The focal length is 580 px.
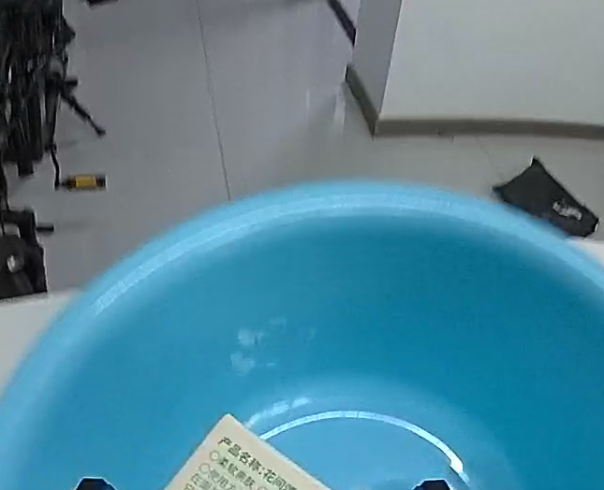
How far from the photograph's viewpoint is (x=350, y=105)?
181.7 centimetres

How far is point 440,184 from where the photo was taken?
1599mm

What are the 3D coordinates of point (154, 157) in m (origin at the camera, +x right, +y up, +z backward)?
(-0.415, 0.257, -1.593)

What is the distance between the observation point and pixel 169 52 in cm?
198.7

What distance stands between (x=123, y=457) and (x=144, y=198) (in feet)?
4.35

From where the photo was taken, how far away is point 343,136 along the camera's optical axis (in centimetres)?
170.8

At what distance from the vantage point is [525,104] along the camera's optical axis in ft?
5.56

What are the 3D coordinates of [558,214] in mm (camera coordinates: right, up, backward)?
(710, 104, -1490)

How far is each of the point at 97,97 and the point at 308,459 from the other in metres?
1.75

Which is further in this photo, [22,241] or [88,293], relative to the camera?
[22,241]

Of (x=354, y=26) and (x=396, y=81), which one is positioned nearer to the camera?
(x=396, y=81)

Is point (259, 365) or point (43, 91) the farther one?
point (43, 91)

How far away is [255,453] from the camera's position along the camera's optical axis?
109mm

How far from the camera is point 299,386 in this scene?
285 millimetres

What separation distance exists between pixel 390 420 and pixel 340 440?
30 mm

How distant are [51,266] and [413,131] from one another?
3.633 feet

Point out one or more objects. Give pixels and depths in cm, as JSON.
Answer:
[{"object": "blue plastic basin", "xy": [171, 365], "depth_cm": 22.2}]

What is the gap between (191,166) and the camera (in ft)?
5.17
